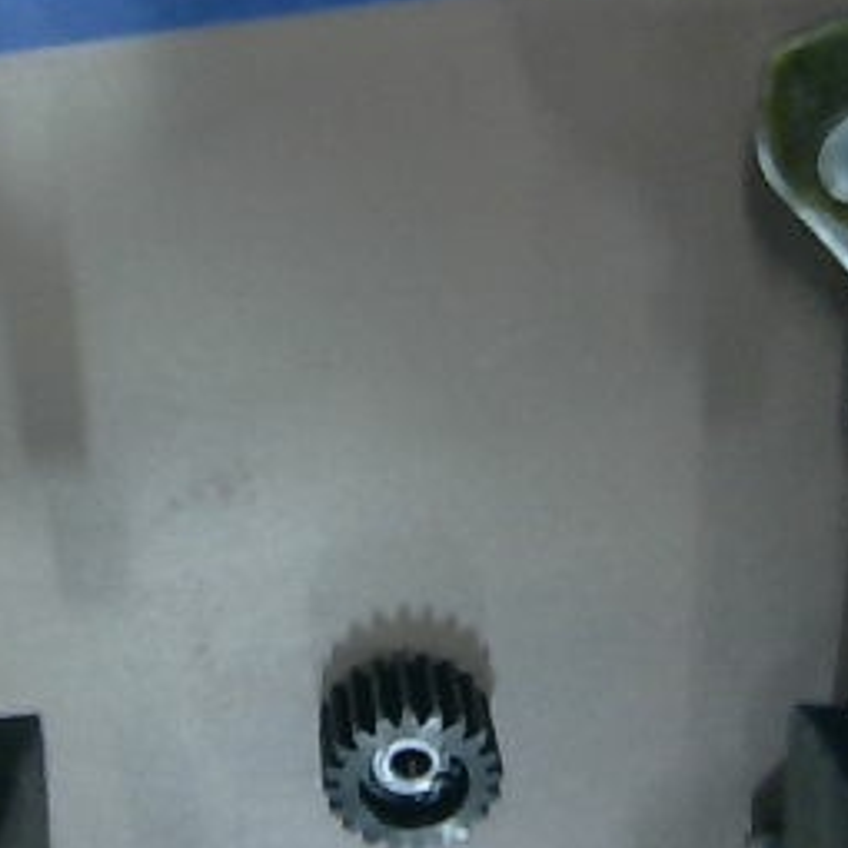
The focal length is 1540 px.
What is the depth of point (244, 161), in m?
0.165
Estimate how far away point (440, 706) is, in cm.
18.3
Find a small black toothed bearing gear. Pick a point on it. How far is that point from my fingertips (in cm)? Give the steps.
Where the fingertips would meet: pixel (411, 772), depth: about 16.0 cm
Small black toothed bearing gear: pixel (410, 769), depth: about 18.5 cm
Forward = object depth - fingertip depth = 18.5 - 16.0 = 2.5 cm
Right of the fingertips: about 0.2 cm
Down from the fingertips: about 0.9 cm
Straight-line distance = sqrt(forward^2 + right^2 + down^2) = sqrt(2.5^2 + 0.2^2 + 0.9^2) = 2.7 cm
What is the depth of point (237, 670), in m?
0.189
